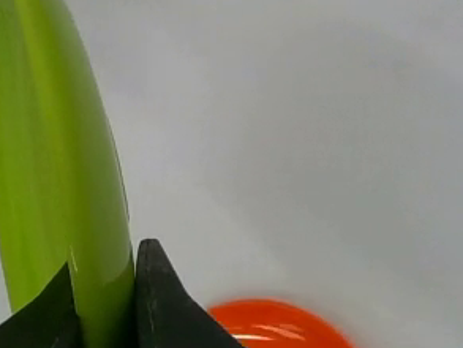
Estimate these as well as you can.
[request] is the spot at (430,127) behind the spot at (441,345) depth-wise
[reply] yes
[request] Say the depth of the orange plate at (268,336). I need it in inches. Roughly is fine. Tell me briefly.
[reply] 15 inches from the camera.
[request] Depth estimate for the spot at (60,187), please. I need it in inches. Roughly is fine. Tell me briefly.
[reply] Approximately 4 inches.
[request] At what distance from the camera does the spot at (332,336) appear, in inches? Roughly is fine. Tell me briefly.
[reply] About 14 inches.
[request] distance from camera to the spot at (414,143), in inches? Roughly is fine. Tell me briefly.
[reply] It's roughly 16 inches from the lens.
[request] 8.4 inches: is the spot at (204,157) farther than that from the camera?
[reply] yes
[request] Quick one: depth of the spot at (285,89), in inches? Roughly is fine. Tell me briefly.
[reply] Its depth is about 18 inches.
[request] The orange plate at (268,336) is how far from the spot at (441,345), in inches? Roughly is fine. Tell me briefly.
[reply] approx 4 inches
